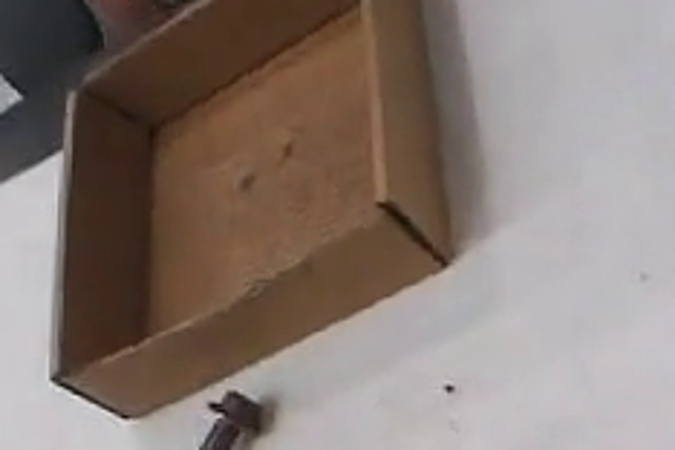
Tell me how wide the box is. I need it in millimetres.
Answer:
163 mm.
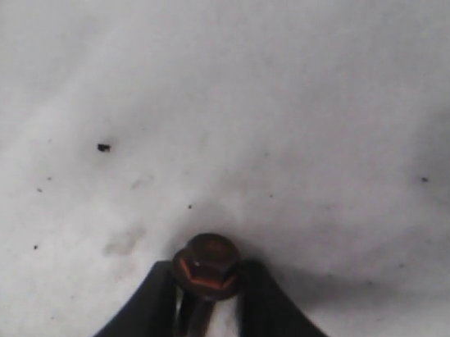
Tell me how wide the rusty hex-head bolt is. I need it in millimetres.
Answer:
18 mm.
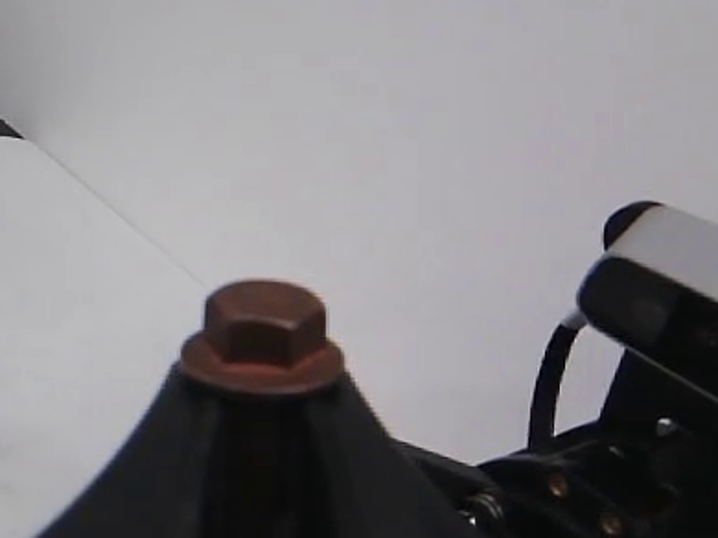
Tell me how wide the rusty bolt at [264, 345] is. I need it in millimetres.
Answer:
16 mm.
